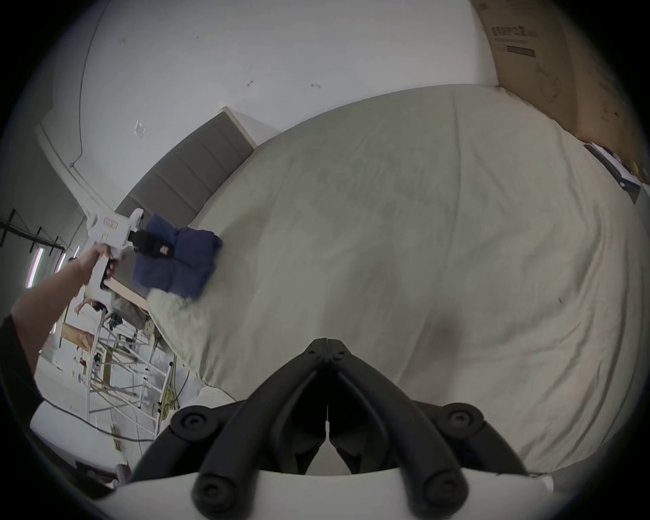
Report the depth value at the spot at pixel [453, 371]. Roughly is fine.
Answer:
~5 inches
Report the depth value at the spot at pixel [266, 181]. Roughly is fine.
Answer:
~21 inches
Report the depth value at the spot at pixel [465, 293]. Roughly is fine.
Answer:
~6 inches
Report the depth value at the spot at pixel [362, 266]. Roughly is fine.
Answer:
~8 inches
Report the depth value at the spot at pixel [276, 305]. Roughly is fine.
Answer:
~9 inches
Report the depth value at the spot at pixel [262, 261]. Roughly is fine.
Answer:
~12 inches
